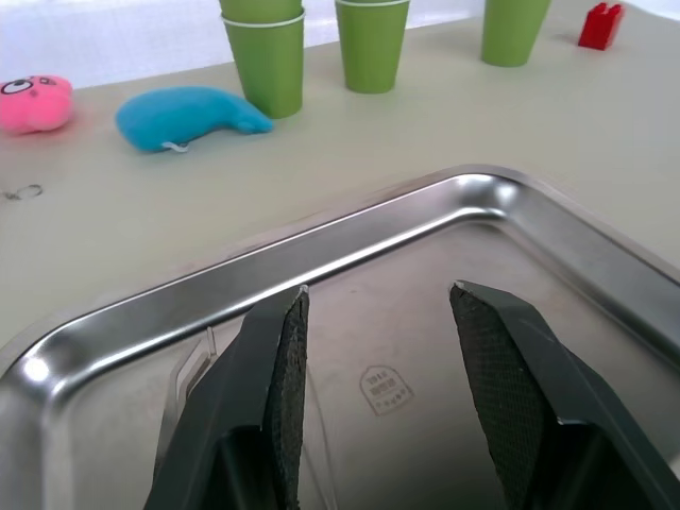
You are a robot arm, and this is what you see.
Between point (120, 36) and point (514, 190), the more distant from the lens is point (120, 36).
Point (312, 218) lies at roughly 22.5cm from the camera.
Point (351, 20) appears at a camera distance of 39.9cm.
